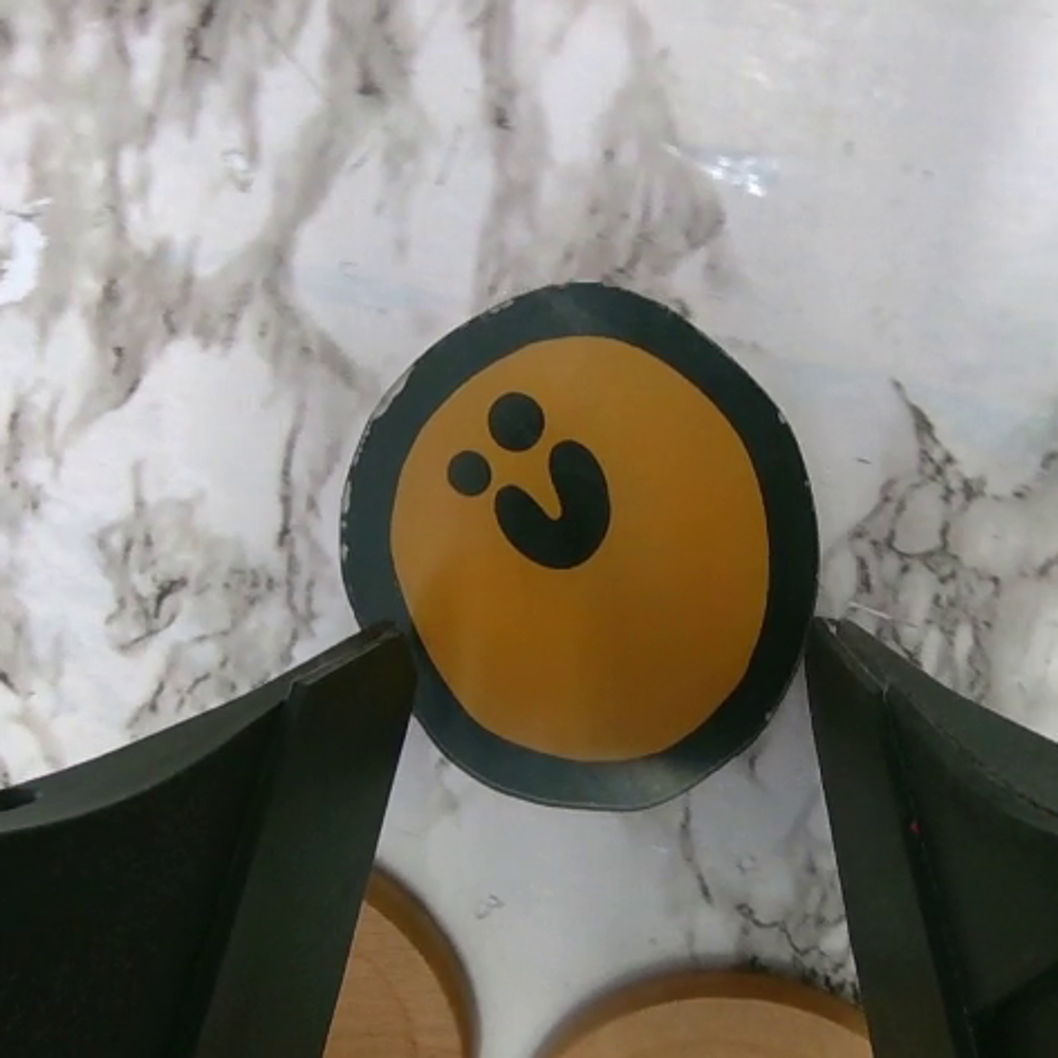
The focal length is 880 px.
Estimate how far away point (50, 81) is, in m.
0.144
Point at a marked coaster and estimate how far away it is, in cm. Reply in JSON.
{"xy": [579, 514], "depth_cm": 14.0}
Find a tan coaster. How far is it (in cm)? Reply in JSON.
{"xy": [404, 1003], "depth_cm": 16.8}
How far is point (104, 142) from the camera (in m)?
0.145
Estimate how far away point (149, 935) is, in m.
0.071
